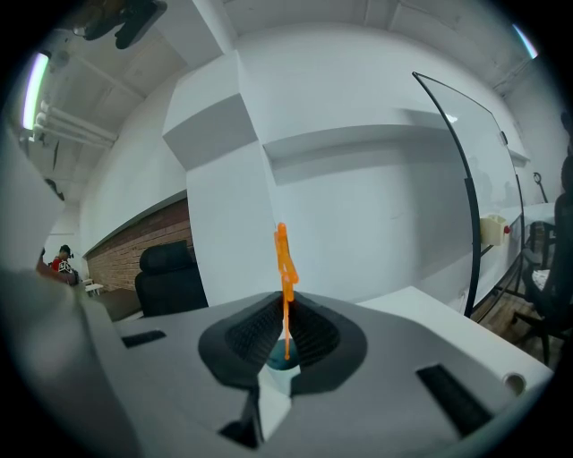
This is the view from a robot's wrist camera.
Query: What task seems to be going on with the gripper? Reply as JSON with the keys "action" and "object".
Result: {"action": "holding", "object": "thin orange item"}
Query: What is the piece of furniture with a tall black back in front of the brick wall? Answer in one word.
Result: Chair
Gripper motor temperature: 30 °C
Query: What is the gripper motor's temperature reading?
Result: 30 °C
Query: Which of the spot at 286,258 and pixel 404,156 is at the greater distance from the camera?
Result: Pixel 404,156.
Query: Range to pixel 354,196?
Result: 0.623 m.
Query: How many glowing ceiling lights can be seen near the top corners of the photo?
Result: Two lights
Query: How far into the scene is pixel 404,251, counting from the camera?
Result: 0.583 m.
Query: what is distance of pixel 277,103 to the camera
Result: 0.521 m.
